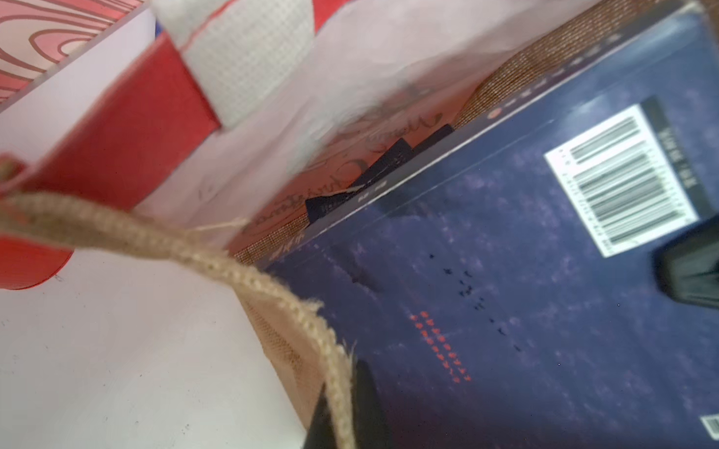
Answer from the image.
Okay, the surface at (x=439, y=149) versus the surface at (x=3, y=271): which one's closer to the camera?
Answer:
surface at (x=439, y=149)
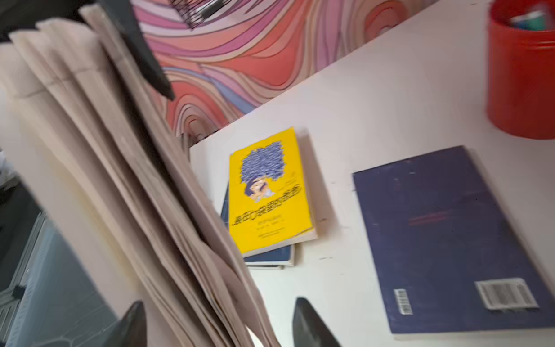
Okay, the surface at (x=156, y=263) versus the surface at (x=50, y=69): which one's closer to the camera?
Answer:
surface at (x=50, y=69)
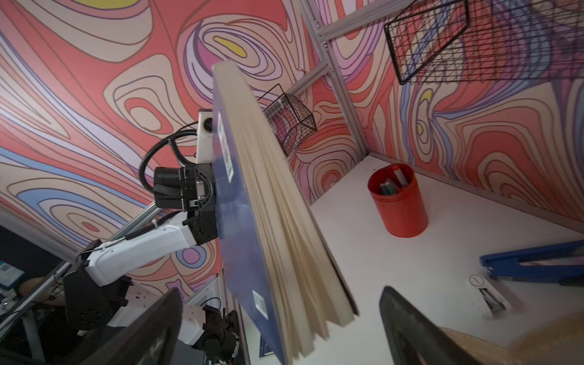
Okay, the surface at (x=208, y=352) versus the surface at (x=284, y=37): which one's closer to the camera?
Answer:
surface at (x=208, y=352)
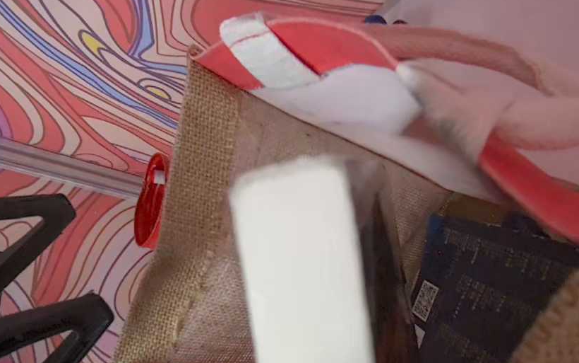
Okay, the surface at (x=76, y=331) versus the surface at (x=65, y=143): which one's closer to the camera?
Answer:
surface at (x=76, y=331)
